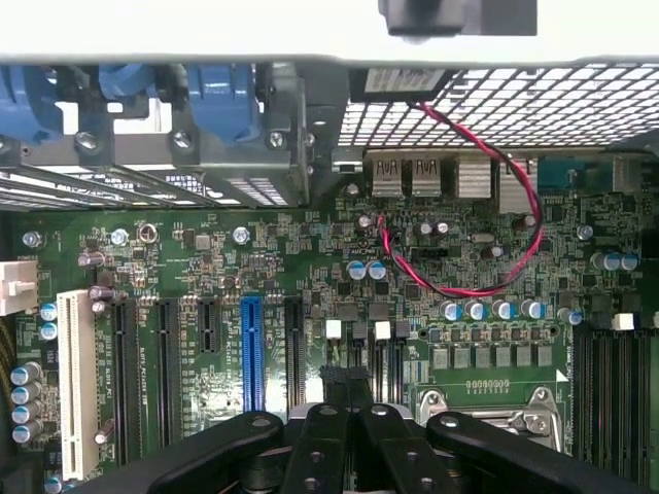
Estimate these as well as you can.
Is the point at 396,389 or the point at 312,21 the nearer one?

The point at 312,21.

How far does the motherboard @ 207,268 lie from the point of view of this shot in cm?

19.8 cm.

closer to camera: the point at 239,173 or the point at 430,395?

The point at 239,173.

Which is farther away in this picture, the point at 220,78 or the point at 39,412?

The point at 39,412.

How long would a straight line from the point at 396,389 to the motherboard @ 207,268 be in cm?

11.1 cm.

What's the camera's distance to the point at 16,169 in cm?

9.2 cm.

